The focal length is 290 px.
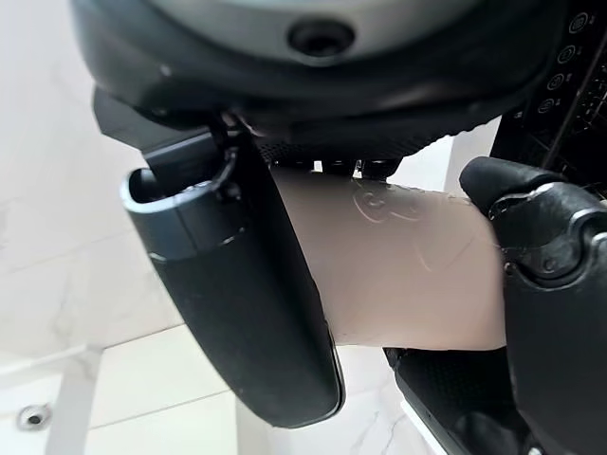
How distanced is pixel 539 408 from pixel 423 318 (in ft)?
0.162

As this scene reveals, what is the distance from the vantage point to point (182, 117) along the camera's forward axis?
0.177 ft

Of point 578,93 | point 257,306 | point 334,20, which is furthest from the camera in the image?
point 578,93

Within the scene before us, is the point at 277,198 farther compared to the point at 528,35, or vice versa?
the point at 277,198

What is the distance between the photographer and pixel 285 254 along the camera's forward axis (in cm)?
6.7

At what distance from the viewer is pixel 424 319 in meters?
0.083

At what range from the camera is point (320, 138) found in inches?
2.44

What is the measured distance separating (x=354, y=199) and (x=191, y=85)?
5.3 centimetres

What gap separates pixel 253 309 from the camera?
64 millimetres

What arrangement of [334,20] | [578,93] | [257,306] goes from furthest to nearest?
[578,93], [257,306], [334,20]

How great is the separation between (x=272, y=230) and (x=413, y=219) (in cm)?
4.5

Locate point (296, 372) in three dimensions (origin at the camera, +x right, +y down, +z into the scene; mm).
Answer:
(-1, 34, 73)

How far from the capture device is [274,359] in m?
0.070

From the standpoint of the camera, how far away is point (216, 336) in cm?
6.6

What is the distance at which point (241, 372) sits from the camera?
0.232 feet

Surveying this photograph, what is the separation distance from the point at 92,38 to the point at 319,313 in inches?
2.81

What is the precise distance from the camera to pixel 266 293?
64 mm

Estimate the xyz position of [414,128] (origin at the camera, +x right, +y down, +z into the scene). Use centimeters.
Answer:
(2.2, -2.2, 5.7)

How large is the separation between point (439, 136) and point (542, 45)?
0.068 feet

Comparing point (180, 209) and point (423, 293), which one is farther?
point (423, 293)

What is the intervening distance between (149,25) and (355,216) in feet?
0.203

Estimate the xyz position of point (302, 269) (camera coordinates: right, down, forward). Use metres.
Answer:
(0.000, 0.008, 0.072)

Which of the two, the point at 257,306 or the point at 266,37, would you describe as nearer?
the point at 266,37
